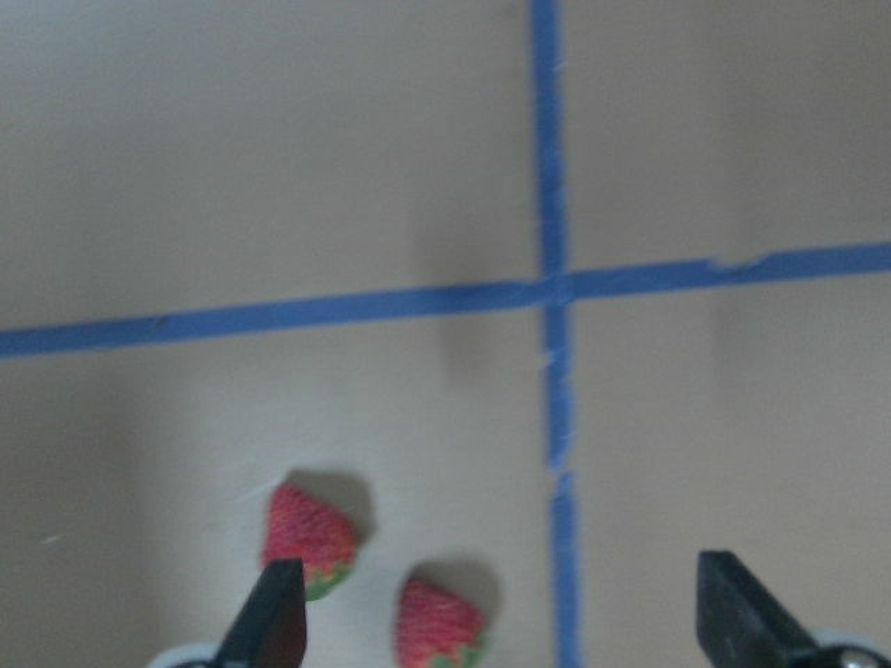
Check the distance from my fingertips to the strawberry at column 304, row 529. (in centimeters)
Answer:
Around 8.8 centimeters to the strawberry at column 304, row 529.
